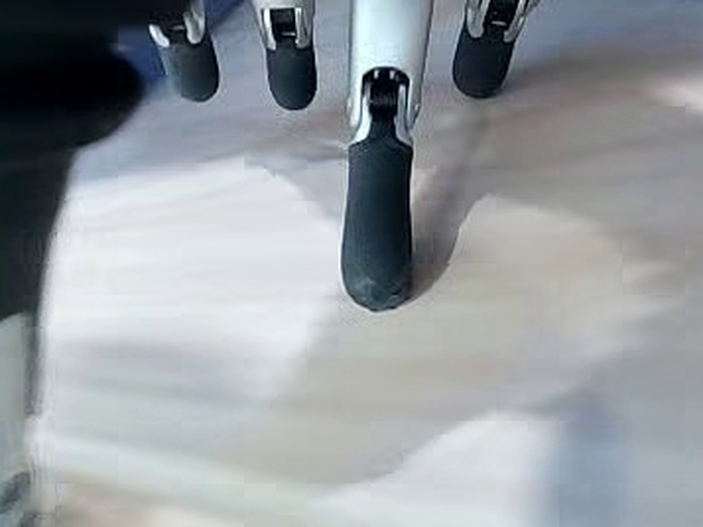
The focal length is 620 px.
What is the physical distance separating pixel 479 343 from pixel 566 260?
2.6cm

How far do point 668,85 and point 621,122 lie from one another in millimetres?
15

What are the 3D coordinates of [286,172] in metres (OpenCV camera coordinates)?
(-0.022, -0.031, 0.205)

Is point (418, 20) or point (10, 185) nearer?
point (10, 185)

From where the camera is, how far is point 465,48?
0.16 m

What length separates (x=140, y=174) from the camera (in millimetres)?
246

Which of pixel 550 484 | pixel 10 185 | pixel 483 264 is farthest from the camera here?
pixel 483 264

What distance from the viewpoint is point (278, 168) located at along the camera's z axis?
0.21 metres

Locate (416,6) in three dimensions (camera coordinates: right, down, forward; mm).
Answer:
(15, -58, 141)

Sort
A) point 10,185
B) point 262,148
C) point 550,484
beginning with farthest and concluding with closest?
1. point 262,148
2. point 550,484
3. point 10,185

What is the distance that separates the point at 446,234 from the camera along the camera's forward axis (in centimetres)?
16.1

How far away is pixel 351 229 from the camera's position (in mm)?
142

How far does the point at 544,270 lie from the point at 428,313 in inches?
1.07

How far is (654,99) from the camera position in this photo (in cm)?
16.4

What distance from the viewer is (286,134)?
220mm

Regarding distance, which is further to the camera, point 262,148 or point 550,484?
point 262,148

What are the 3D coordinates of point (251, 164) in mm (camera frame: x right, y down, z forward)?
(-36, -36, 217)

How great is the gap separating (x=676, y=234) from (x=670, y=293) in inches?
0.56

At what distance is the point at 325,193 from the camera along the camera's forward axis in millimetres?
190

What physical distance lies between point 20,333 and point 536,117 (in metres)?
0.14

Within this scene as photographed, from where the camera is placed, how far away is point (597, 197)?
0.15m
